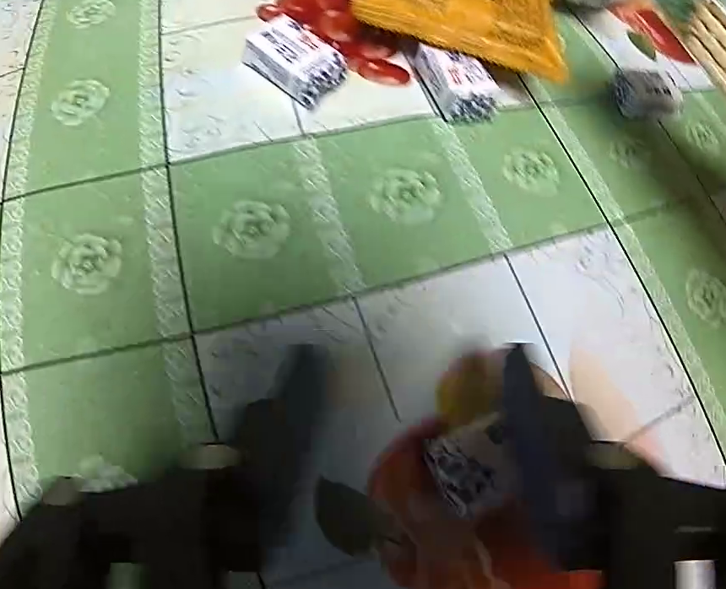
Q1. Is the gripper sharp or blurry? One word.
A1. Blurry

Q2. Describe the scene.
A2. A dark two-fingered gripper reaches over a green and white tablecloth printed with flowers and fruit. Several small white packs with dark markings lie on the cloth, one of them between the fingers. A shiny orange-yellow packet sits near the top.

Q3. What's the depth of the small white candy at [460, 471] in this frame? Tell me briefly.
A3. Approximately 12.6 cm.

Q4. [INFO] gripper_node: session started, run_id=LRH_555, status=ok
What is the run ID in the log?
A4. The run ID is LRH_555.

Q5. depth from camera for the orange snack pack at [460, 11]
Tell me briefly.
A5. Depth: 16.1 cm.

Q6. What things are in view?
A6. A dark gripper, several small white packs with dark markings, an orange-yellow packet and a patterned tablecloth are in view.

